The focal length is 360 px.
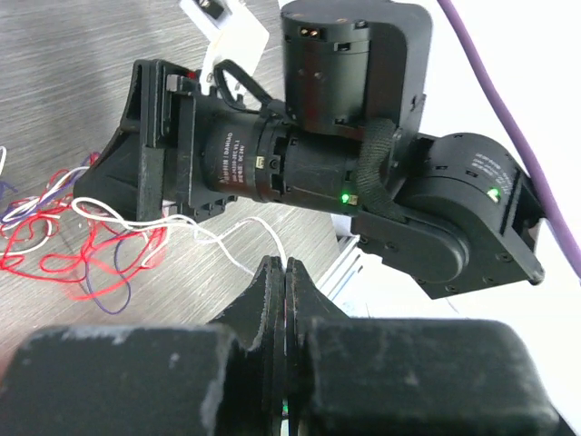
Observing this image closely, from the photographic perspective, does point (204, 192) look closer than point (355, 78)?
No

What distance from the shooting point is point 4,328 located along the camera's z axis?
0.927 feet

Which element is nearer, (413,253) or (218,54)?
(413,253)

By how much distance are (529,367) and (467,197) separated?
14.1 centimetres

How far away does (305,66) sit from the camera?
0.160 metres

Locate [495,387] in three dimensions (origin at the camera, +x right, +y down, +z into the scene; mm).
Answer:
(18, 15, 31)

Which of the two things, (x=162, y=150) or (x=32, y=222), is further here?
(x=32, y=222)

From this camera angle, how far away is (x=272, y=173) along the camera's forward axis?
20.8 cm

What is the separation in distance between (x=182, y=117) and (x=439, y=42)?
0.400 metres

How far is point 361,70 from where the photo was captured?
15.7 centimetres

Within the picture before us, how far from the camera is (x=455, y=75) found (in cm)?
47.1

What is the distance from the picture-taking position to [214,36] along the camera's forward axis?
8.33 inches

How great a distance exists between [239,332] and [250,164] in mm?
150

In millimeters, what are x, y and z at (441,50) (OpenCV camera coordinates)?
(198, -223, 465)

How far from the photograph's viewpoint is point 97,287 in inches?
13.28

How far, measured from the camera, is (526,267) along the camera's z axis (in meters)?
0.160

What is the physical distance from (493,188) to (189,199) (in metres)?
0.167
